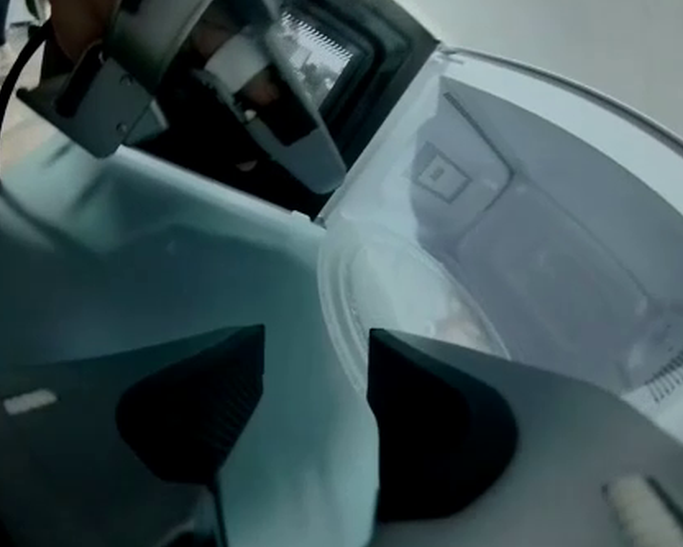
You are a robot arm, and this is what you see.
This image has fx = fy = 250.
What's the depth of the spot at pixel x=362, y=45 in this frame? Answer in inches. 6.6 inches
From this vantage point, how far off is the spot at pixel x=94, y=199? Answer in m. 0.148 metres
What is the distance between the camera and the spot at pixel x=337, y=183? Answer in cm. 15.4 centimetres
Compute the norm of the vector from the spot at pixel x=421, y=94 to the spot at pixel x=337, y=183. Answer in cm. 14.7 centimetres
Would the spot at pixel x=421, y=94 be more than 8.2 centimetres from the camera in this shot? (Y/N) Y
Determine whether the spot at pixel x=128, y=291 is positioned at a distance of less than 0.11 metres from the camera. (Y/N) N
